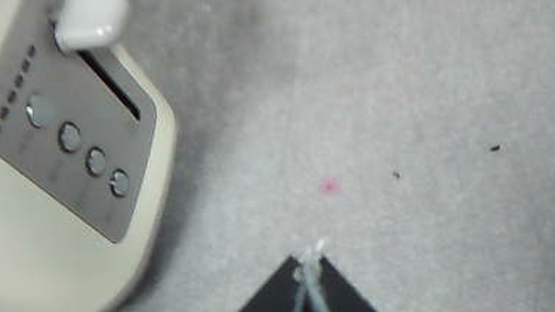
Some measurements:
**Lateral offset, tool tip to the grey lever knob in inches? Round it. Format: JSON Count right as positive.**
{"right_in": -4}

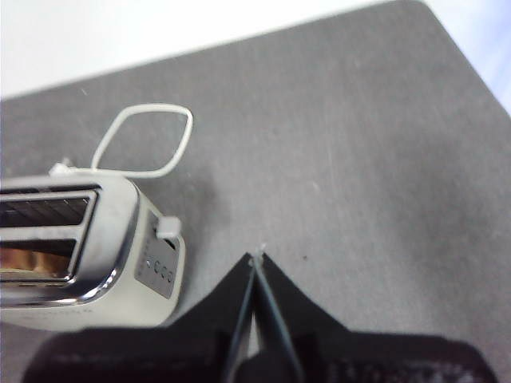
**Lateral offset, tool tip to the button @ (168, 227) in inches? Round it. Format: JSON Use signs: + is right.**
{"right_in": -4}

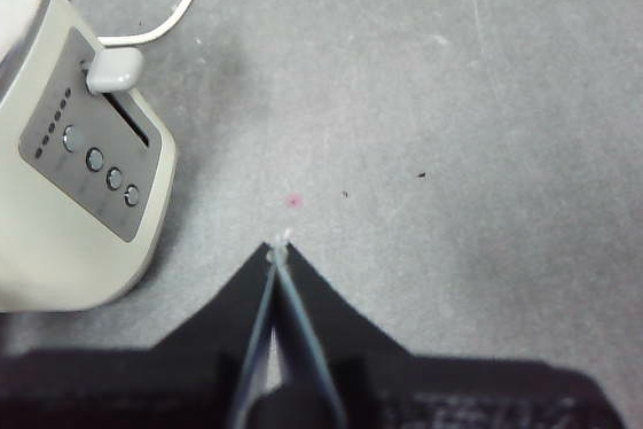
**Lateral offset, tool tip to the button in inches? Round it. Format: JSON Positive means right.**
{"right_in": -4}

